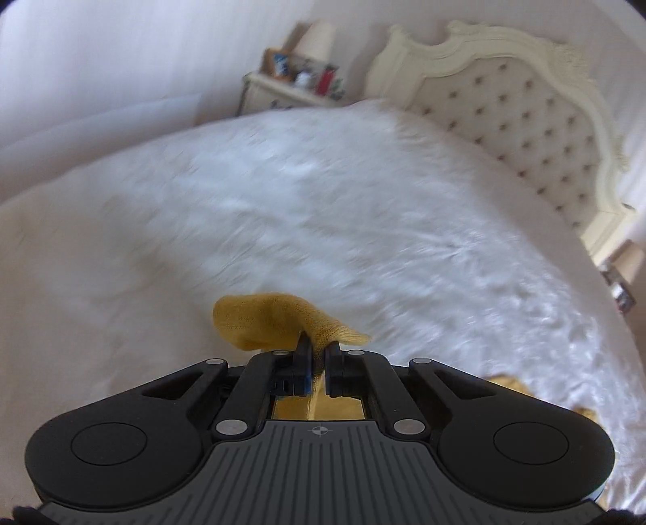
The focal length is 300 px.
So how far away from us is point <492, 143> in this picture? Reply in plain English.

128.0 centimetres, roughly.

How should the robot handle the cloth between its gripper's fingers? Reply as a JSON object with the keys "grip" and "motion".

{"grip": "keep the fingers closed firmly enough that the soft cloth does not slip out", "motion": "move slowly and smoothly so the cloth does not snag on anything"}

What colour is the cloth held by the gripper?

The cloth is yellow.

The cluttered nightstand near <291, 93> is how far from the tufted headboard near <516, 117>? Reply in plain English.

Estimated: 115.3 centimetres.

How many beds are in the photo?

There is one bed in the photo.

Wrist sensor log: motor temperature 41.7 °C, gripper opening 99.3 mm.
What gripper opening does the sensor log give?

The log gives a gripper opening of 99.3 mm.

